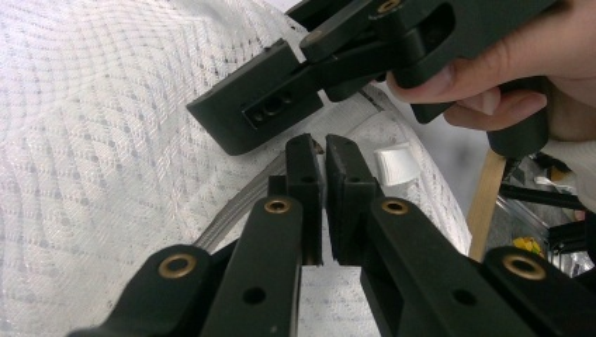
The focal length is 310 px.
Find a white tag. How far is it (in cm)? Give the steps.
Location: (395, 162)
Edge pixels: (391, 146), (402, 183)
Size in the image = √((402 - 391)² + (183 - 146)²) = 39 px
Actual size ≈ 1.6 cm
Depth = focal length × actual size / size in the image = 310 × 1.6 / 39 = 12.7 cm
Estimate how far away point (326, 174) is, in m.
0.10
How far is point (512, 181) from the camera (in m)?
1.30
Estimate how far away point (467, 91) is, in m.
0.11
